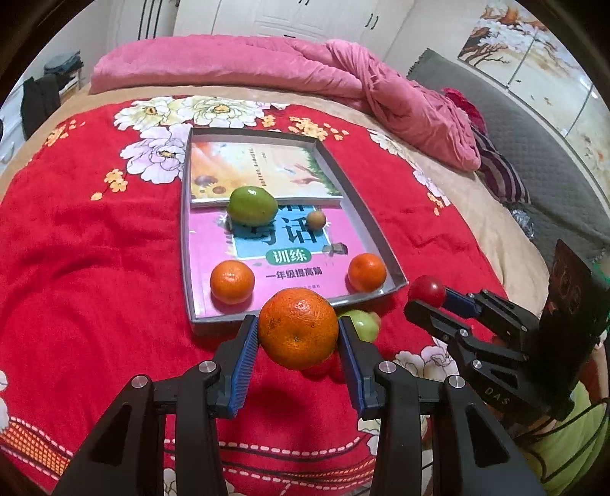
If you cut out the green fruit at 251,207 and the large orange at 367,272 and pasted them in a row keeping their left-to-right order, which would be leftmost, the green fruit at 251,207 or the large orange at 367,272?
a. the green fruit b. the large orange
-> a. the green fruit
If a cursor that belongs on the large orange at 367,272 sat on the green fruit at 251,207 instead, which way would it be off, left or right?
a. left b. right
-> a. left
